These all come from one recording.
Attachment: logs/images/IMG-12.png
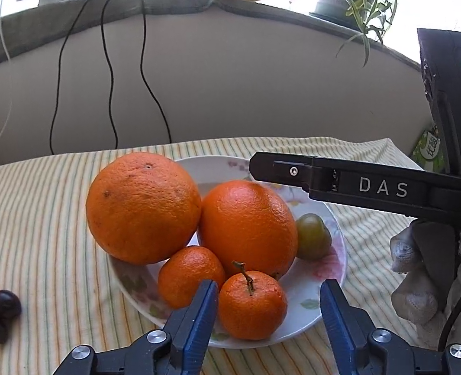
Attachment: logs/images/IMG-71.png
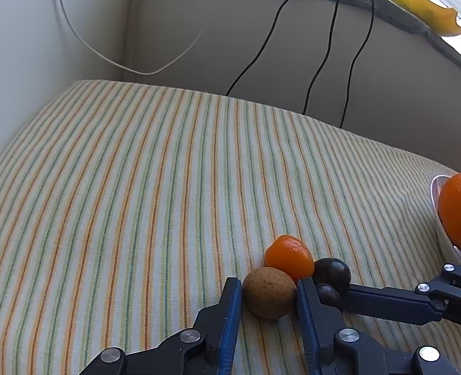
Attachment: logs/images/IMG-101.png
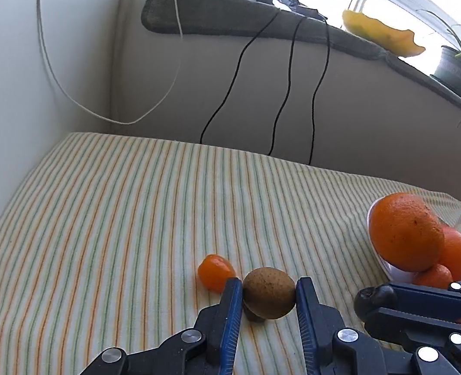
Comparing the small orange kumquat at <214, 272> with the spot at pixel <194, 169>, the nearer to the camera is the small orange kumquat at <214, 272>.
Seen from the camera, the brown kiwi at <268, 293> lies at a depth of 0.11 m.
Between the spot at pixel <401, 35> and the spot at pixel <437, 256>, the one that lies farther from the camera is the spot at pixel <401, 35>.
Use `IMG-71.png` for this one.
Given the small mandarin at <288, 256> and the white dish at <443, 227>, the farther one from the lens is the white dish.
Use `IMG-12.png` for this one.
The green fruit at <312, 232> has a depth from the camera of 0.18 m.
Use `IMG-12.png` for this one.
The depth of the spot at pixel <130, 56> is 0.37 m.
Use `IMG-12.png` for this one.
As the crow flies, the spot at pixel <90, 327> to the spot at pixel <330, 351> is 0.16 m.
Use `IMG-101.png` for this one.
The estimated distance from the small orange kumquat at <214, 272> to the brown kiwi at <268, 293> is 0.07 m.
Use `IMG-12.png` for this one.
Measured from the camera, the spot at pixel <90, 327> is 0.14 m away.
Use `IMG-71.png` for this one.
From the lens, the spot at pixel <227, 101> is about 0.26 m away.
